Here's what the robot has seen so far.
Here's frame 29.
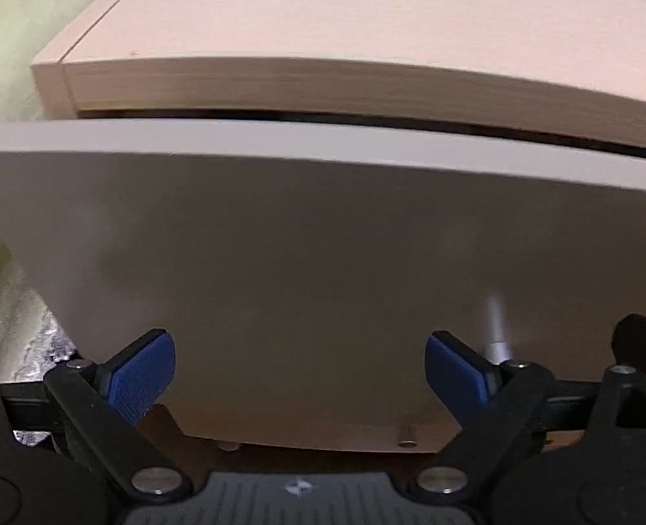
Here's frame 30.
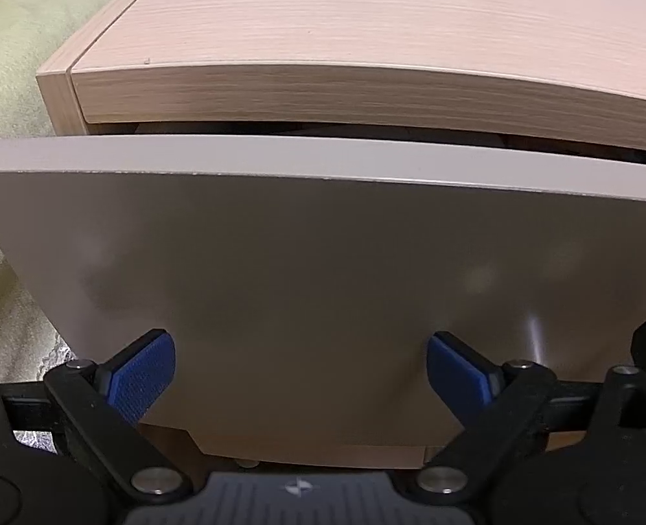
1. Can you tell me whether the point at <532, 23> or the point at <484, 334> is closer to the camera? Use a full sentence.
Looking at the point at <532, 23> and the point at <484, 334>, the camera sits closer to the point at <484, 334>.
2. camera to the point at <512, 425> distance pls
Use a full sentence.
Relative to the camera, the point at <512, 425> sits at a depth of 7.4 centimetres.
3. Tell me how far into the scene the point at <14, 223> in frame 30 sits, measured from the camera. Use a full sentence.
Relative to the camera, the point at <14, 223> in frame 30 sits at a depth of 12.8 centimetres.
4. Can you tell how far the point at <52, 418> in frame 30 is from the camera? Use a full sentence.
The camera's distance to the point at <52, 418> in frame 30 comes out to 8.5 centimetres.
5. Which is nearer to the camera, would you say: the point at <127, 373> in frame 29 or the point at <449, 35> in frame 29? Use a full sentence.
The point at <127, 373> in frame 29 and the point at <449, 35> in frame 29 differ in depth, and the closer of them is the point at <127, 373> in frame 29.
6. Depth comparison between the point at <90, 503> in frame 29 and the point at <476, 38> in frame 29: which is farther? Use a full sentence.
When the point at <90, 503> in frame 29 and the point at <476, 38> in frame 29 are compared by camera distance, the farther is the point at <476, 38> in frame 29.
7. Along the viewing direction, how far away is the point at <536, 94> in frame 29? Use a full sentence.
The picture puts the point at <536, 94> in frame 29 at a depth of 16.9 centimetres.
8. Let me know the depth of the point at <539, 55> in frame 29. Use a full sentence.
The depth of the point at <539, 55> in frame 29 is 17.5 centimetres.
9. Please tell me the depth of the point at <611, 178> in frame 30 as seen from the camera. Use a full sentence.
In camera coordinates, the point at <611, 178> in frame 30 has a depth of 10.7 centimetres.
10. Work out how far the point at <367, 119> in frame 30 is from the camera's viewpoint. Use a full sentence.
Relative to the camera, the point at <367, 119> in frame 30 sits at a depth of 17.2 centimetres.
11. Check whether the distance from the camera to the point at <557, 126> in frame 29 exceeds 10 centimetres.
yes
